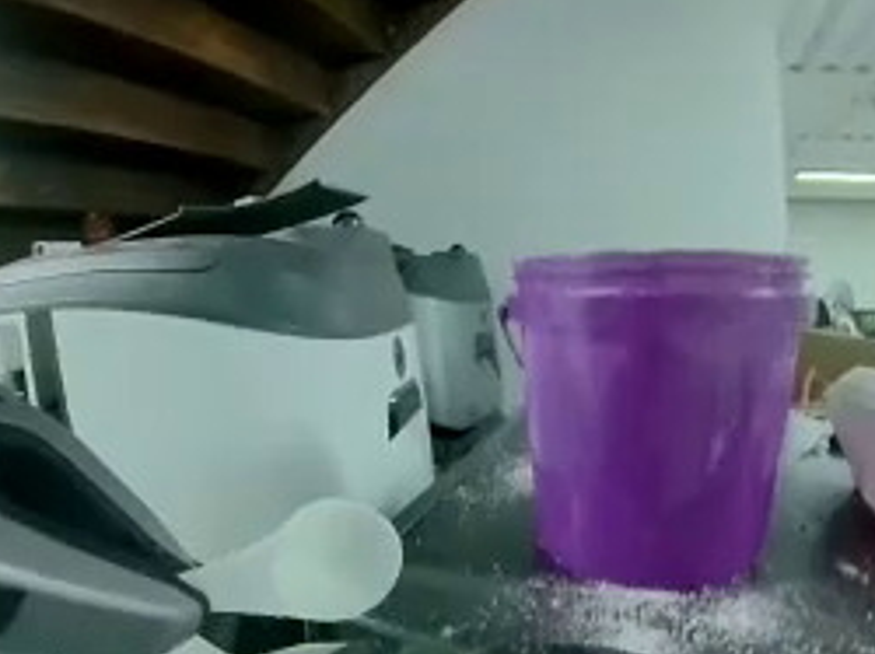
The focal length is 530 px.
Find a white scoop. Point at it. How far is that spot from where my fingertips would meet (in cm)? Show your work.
Where the fingertips would meet: at (428, 640), depth ≈ 10.7 cm
White scoop: at (295, 554), depth ≈ 17.5 cm
Forward = object depth - fingertip depth = 17.5 - 10.7 = 6.8 cm
Right of the fingertips ≈ -5.0 cm
Down from the fingertips ≈ 0.4 cm
Total distance = √(forward² + right² + down²) = √(6.8² + (-5.0)² + 0.4²) = 8.4 cm
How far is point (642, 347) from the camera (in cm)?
22.5
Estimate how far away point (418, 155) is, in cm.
161.6
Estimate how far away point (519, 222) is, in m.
1.59
